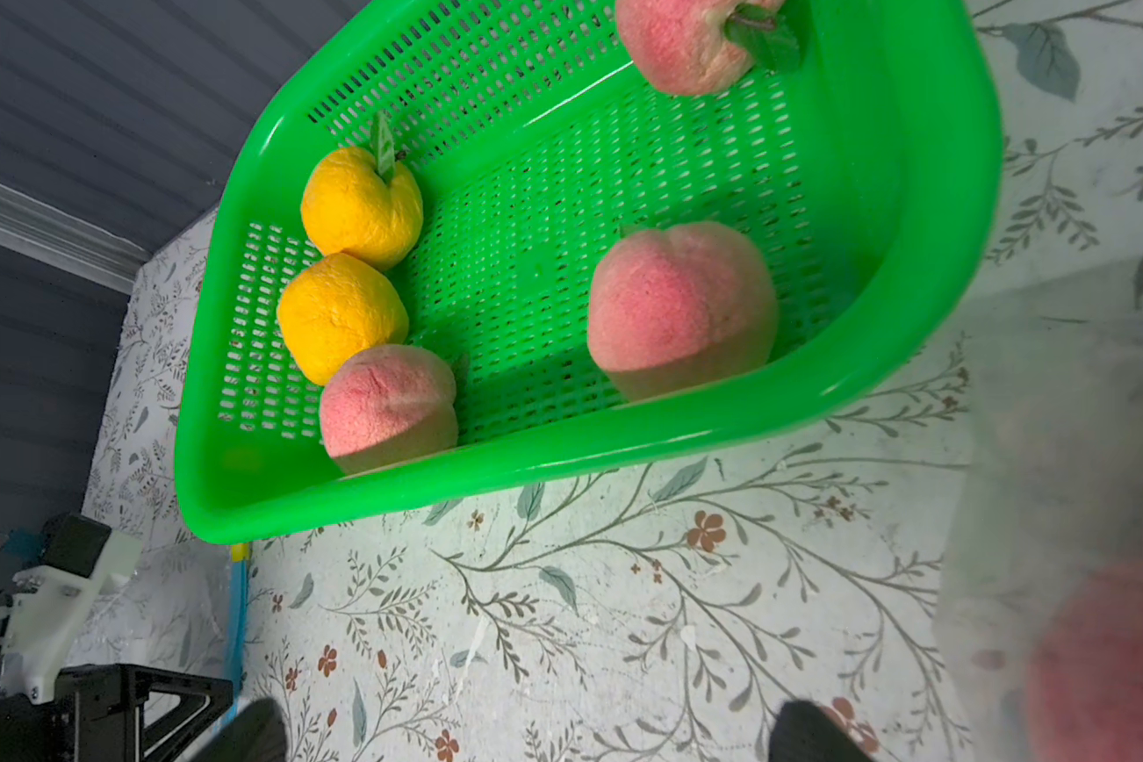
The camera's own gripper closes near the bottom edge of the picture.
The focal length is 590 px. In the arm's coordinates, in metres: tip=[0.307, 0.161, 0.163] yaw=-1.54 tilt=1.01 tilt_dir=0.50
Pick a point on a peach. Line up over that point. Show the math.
Peach: at (682, 314)
Spot straight below the gripper: (791, 695)
Error right in the picture ~ 0.001 m
Error up in the picture ~ 0.108 m
Picture right, in the arm's axes = (cos(yaw), sin(yaw)) = (cos(-1.54), sin(-1.54)) = (0.031, -1.000)
Picture up, in the arm's axes = (-sin(yaw), cos(yaw)) = (1.000, 0.031)
Move = error right * picture right + error up * picture up = 0.001 * (0.031, -1.000) + 0.108 * (1.000, 0.031) = (0.108, 0.002) m
Goal = tip + move = (0.307, 0.161) + (0.108, 0.002) = (0.415, 0.163) m
Distance to move = sqrt(0.108**2 + 0.002**2) = 0.108 m
Already lined up (within 0.02 m)? 0.108 >= 0.02, so no
